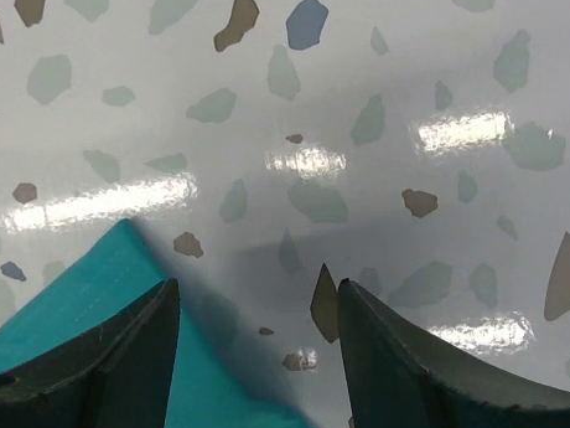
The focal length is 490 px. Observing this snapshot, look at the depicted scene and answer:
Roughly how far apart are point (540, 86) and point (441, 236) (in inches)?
2.04

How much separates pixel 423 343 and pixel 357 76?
0.293ft

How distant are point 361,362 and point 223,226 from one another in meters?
0.07

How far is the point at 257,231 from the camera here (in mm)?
165

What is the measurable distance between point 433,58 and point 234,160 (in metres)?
0.07

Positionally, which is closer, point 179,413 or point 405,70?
point 405,70

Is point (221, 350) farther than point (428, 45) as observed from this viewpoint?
Yes

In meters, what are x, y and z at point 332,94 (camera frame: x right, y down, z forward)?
(0.015, -0.037, 0.155)

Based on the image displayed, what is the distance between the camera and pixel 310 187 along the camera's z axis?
16.0 centimetres

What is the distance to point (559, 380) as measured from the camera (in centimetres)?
15.7

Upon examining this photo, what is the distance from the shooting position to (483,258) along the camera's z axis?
6.11 inches

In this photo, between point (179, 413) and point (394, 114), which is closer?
point (394, 114)

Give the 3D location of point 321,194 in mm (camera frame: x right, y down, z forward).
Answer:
(12, -6, 160)

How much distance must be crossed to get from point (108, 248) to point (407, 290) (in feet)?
0.34

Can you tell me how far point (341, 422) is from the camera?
170 mm

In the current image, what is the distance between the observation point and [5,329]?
18.4 centimetres

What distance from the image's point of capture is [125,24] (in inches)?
6.37

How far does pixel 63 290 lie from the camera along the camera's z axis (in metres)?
0.18

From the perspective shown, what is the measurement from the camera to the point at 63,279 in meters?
0.18

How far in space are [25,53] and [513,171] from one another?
167 millimetres

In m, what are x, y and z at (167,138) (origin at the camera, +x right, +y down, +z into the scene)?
(-0.040, -0.026, 0.165)
